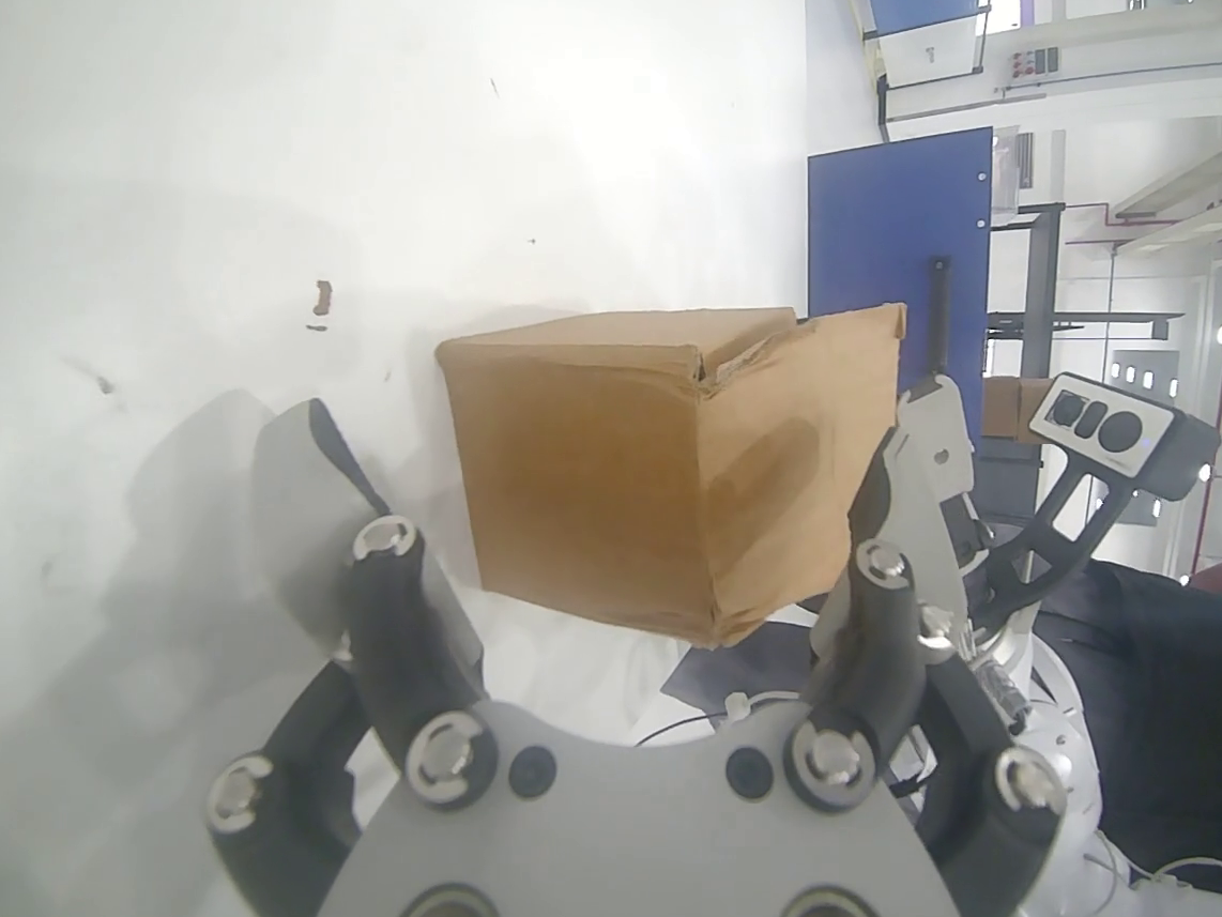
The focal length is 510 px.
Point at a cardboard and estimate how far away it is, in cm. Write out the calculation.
Position in the image: (1012, 400)
Edges: (1014, 439), (1018, 378)
Size in pixels = sqrt((1018 - 1014)^2 + (439 - 378)^2) = 61 px
Real size ≈ 8.5 cm
Depth = focal length * real size / size in pixels = 510 * 8.5 / 61 = 71.1 cm
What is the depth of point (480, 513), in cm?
15.1
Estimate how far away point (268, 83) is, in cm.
10.5
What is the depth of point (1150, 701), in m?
0.48
